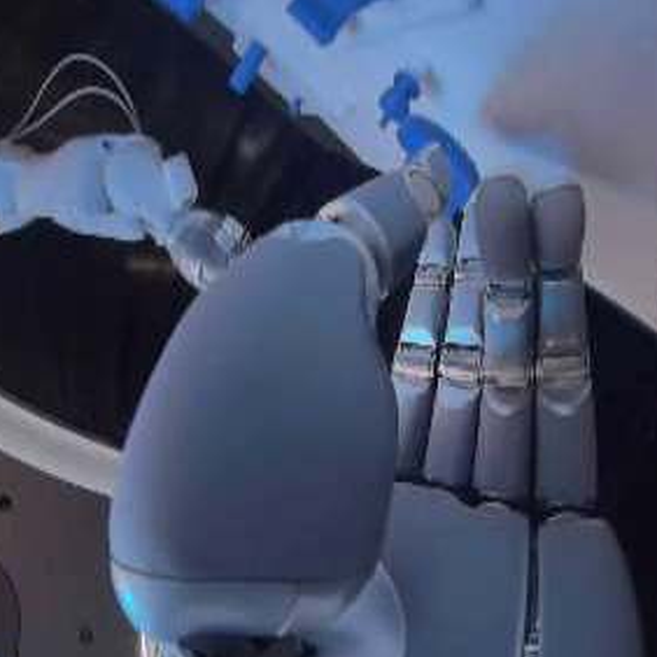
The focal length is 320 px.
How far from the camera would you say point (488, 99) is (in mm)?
105

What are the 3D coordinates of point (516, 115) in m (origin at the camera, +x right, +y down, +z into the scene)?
(0.074, -0.067, 0.099)

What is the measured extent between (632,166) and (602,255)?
0.073 m

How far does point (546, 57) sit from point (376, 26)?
0.070 m

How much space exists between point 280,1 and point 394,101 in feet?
0.315

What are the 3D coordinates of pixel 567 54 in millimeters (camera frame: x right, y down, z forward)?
(67, -62, 59)

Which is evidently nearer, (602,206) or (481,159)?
(602,206)

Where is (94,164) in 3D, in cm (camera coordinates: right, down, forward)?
(-30.0, -15.8, 31.9)

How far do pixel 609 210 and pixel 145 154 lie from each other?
0.436 meters

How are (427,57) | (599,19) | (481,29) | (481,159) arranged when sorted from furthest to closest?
(481,159), (427,57), (481,29), (599,19)

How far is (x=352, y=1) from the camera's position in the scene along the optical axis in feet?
0.241

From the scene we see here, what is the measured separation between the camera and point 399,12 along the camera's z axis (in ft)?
0.288

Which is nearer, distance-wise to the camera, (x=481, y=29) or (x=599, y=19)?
(x=599, y=19)

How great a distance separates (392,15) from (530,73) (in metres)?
0.053

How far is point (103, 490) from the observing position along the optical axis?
155.1cm

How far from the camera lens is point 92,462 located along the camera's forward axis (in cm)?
160.9

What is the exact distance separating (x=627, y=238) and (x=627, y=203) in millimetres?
23

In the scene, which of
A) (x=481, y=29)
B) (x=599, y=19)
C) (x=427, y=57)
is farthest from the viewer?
(x=427, y=57)

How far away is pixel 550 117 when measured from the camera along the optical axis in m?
0.085

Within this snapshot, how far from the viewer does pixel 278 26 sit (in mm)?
177

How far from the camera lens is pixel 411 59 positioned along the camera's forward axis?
0.391ft

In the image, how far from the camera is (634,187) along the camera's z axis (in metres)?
0.074

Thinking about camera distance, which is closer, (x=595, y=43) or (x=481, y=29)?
(x=595, y=43)
